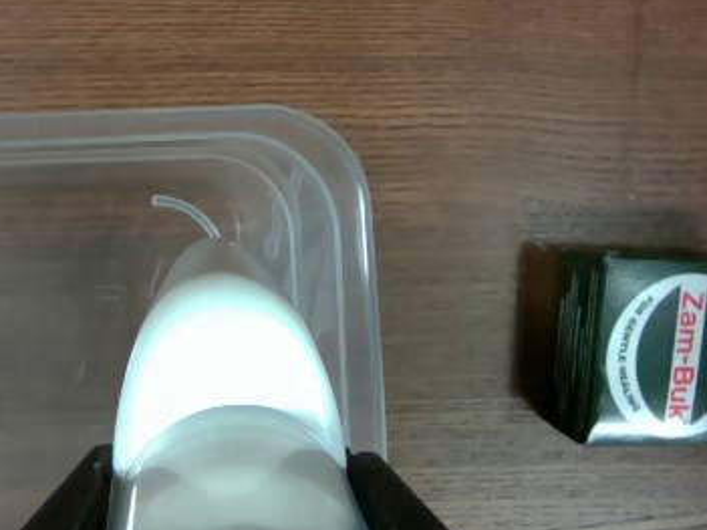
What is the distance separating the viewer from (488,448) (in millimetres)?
248

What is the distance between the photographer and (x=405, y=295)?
23.2cm

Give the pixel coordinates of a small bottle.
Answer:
[222, 361]

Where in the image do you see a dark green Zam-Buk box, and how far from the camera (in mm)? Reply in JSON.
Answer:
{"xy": [659, 345], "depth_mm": 231}

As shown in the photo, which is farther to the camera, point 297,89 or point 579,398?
point 579,398

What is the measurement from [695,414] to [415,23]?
16.1 centimetres

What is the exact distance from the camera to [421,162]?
22.9cm

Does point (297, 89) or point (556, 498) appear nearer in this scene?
point (297, 89)

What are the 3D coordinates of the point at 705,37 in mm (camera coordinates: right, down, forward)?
(125, -83, 253)

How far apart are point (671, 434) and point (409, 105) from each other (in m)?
0.140

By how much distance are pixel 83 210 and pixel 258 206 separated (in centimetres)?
5.7

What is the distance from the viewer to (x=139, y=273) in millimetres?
206

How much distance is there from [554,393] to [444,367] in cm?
4.0

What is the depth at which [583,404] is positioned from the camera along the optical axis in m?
0.232

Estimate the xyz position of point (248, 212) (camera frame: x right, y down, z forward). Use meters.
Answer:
(-0.035, -0.017, 0.212)

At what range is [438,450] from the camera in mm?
243

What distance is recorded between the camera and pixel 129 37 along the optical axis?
0.646 ft

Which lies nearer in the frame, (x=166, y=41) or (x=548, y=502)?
(x=166, y=41)

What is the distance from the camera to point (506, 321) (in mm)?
244
